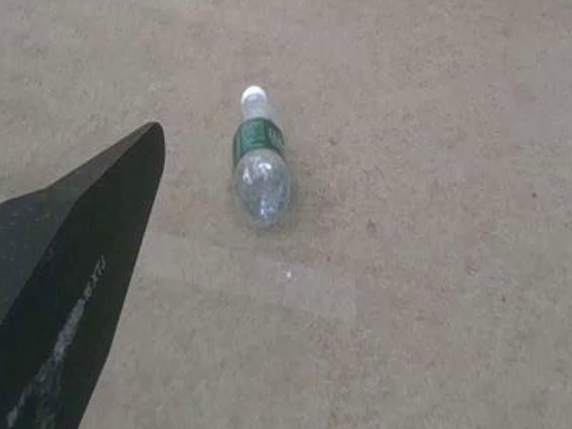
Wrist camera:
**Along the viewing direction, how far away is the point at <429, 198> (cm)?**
The camera is 72.7 cm from the point at <429, 198>.

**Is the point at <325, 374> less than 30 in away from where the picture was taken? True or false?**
True

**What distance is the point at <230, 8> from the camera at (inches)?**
The point at <230, 8> sits about 39.2 in away.

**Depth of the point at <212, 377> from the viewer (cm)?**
I'd say 56.6 cm.

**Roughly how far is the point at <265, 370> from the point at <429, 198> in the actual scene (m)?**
0.259 m or so.

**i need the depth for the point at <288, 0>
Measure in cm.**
Maybe 102.1 cm.

